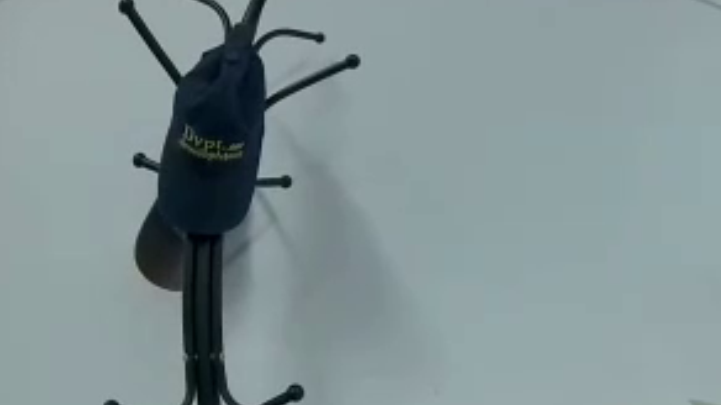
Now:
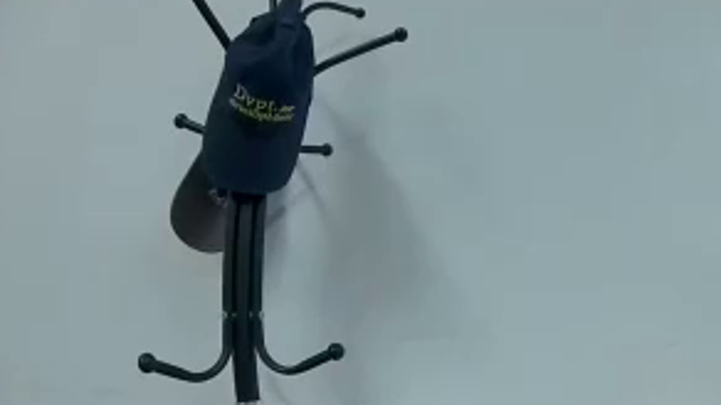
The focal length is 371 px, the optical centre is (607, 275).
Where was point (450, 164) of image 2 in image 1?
[413, 189]
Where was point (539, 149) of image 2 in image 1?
[505, 170]
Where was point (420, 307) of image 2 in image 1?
[387, 338]
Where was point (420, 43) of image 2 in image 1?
[382, 67]
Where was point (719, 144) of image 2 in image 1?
[694, 156]
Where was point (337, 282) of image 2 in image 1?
[301, 316]
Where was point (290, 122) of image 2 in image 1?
[240, 159]
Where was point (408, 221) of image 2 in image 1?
[372, 250]
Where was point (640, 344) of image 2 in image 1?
[616, 366]
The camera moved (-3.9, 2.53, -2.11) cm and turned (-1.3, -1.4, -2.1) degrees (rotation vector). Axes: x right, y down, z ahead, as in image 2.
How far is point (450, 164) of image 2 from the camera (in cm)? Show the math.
In image 1: (413, 189)
Lens distortion: too large to triangulate
Depth by eye ≈ 66.1 cm
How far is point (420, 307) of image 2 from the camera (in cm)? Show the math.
In image 1: (387, 338)
Lens distortion: too large to triangulate
Depth by eye ≈ 61.3 cm
